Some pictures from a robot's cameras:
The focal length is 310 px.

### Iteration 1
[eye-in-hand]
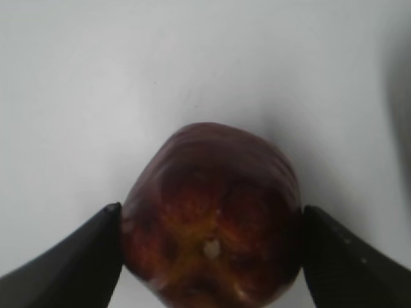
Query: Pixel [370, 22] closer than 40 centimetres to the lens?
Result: yes
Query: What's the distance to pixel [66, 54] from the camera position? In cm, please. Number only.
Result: 18.2
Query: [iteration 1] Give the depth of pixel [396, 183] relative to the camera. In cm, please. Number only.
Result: 19.7

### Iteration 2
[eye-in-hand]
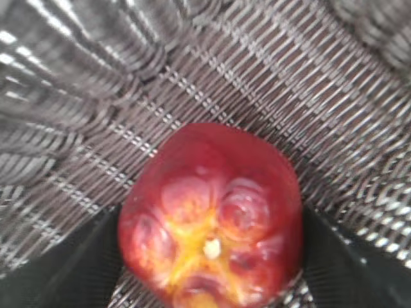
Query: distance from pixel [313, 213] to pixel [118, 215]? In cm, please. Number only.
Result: 6.7
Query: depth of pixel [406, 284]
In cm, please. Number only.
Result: 7.0
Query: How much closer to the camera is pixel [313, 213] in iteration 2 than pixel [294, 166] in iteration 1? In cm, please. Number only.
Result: 8.5
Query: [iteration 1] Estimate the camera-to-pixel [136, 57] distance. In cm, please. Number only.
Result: 18.4
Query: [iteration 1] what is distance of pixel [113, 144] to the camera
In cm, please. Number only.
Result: 18.6
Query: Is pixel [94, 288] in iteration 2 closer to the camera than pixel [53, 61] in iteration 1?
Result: yes
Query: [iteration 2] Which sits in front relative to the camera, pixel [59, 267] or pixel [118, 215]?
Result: pixel [59, 267]
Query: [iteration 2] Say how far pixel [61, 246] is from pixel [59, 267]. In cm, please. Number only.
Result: 1.1
